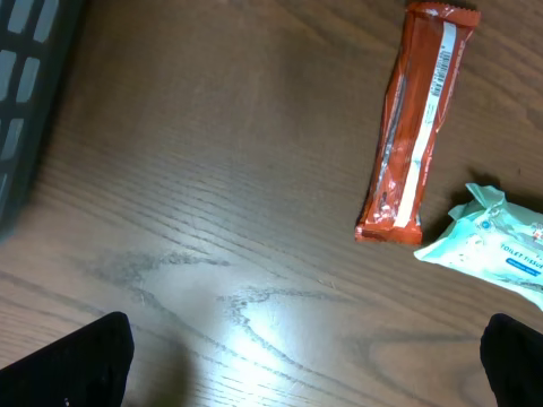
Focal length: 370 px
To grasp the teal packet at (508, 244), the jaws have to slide right.
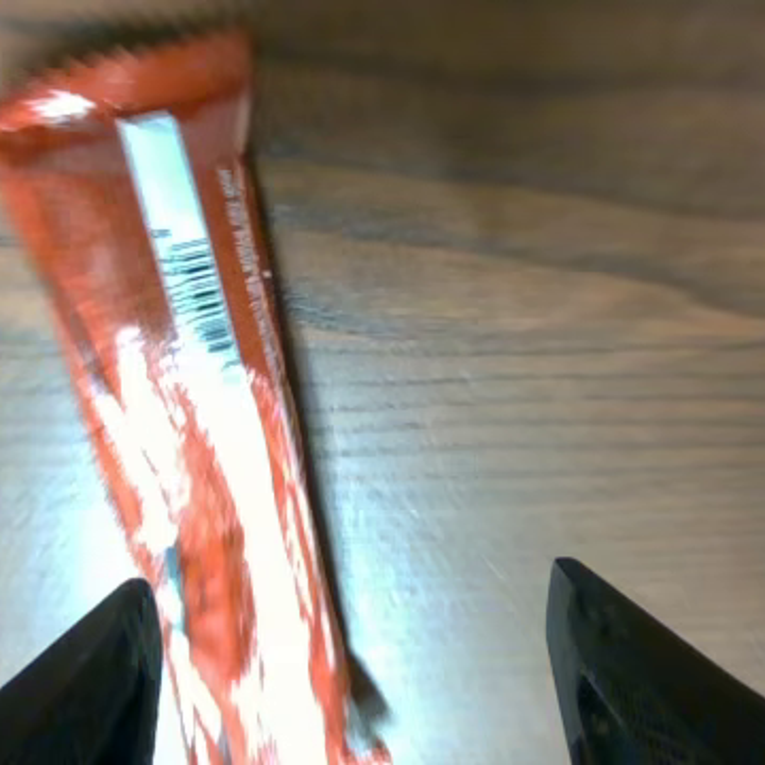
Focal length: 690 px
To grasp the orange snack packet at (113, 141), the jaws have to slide left.
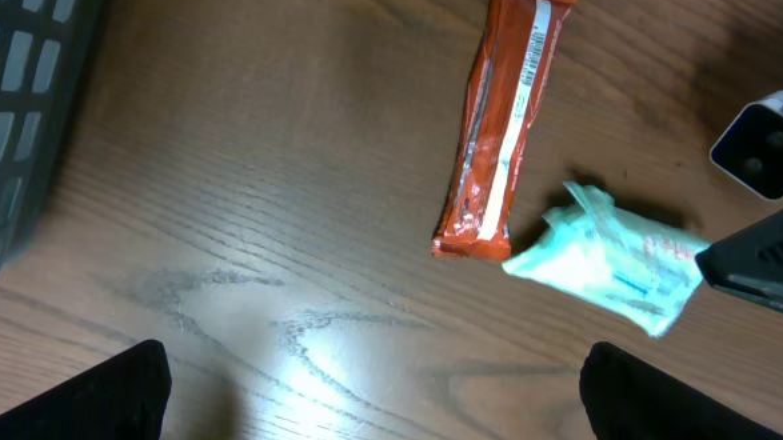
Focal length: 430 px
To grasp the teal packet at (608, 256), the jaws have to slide right.
